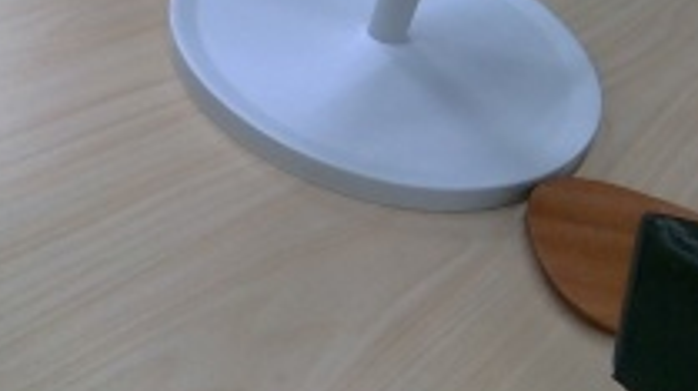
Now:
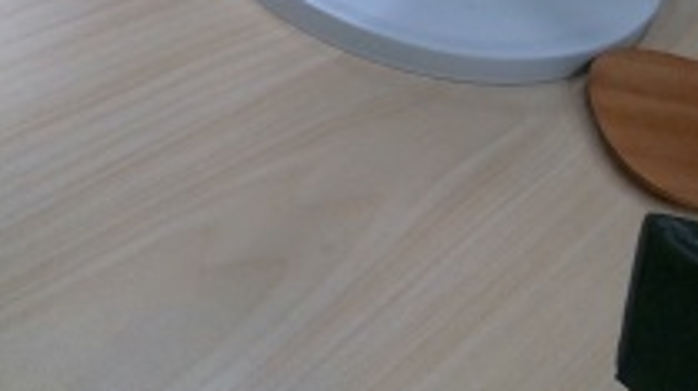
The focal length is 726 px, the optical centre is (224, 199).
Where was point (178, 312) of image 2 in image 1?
out of view
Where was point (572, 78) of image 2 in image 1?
[513, 206]
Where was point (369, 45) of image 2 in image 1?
[325, 175]
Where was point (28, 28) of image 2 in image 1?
[7, 157]
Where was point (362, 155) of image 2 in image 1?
[317, 283]
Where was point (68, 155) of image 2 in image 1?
[41, 284]
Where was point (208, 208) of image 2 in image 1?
[171, 338]
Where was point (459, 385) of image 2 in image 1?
out of view
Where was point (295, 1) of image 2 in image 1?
[257, 133]
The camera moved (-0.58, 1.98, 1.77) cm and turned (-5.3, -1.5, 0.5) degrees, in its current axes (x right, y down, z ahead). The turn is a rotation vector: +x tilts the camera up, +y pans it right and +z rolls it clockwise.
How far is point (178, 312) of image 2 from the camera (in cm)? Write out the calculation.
Match in image 1: out of view, so can't triangulate
Depth: about 19.1 cm
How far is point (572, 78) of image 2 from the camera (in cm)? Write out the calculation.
Match in image 1: (513, 206)
Lens distortion: small
With the camera's turn undone = (513, 206) rotated by (5.3, 1.5, -0.5) degrees = (536, 136)
Shift in y = 136 - 78 = 58 px
Pixels from centre = 136 - 199 = -63 px
Depth = (focal length * move down - pixels from centre * move ahead) / shift = (726 * 1.98 - (-63) * 1.77) / 58 = (1437.48 - (-111.51)) / 58 = 1548.99 / 58 = 26.7 cm
